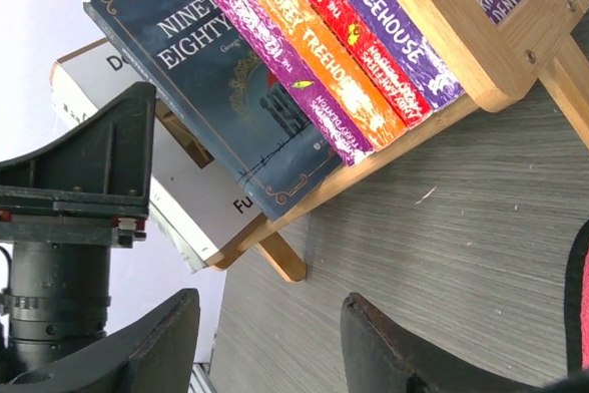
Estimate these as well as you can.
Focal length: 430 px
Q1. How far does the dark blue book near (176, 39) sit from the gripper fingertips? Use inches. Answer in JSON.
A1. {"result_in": 9.7}

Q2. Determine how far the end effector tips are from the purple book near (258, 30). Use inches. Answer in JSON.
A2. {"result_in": 6.5}

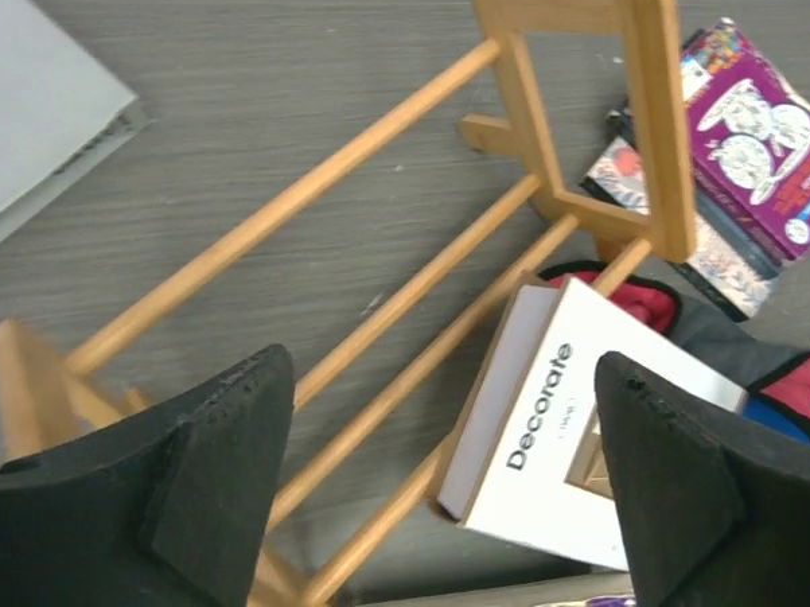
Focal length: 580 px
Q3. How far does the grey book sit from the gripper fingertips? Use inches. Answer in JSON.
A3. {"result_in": 16.9}

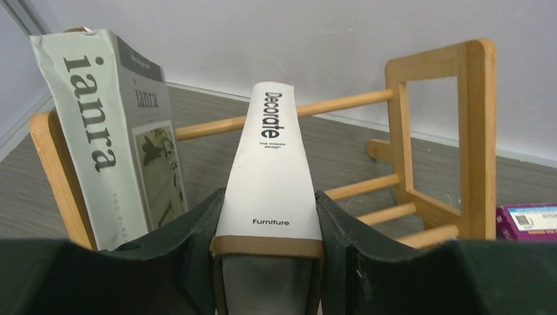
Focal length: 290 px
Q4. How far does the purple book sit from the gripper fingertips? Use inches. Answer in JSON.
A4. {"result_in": 14.4}

